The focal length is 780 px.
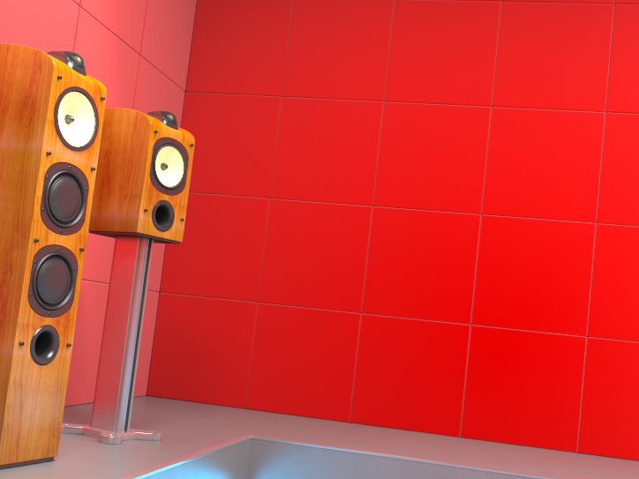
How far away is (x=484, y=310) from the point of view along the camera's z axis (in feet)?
11.3

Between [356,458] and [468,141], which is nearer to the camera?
[356,458]

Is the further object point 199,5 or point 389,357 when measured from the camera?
point 199,5

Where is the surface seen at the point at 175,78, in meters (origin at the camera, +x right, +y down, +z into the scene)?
(-0.69, -0.77, 3.80)

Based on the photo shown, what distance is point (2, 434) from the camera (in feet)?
6.07

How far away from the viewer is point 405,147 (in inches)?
143

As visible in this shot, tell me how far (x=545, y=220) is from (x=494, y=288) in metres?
0.38

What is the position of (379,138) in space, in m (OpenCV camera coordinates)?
(0.28, -0.47, 3.68)

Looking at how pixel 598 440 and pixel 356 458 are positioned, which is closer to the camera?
pixel 356 458

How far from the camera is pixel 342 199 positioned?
12.1ft

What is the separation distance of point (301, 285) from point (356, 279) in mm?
261

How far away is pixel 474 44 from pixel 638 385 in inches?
66.6

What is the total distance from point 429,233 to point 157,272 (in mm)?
1309

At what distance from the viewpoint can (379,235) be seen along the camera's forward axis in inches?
142

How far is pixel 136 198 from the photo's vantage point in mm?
2448

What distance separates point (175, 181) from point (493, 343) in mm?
1645

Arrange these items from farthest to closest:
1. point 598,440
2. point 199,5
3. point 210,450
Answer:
1. point 199,5
2. point 598,440
3. point 210,450

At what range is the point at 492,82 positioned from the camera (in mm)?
3590

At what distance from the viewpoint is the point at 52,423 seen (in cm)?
200

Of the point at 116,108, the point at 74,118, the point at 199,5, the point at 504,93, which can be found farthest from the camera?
the point at 199,5

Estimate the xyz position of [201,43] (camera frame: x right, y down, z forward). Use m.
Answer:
(-0.58, -0.97, 3.94)

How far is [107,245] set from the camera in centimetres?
329

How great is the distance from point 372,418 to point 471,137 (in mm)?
1359
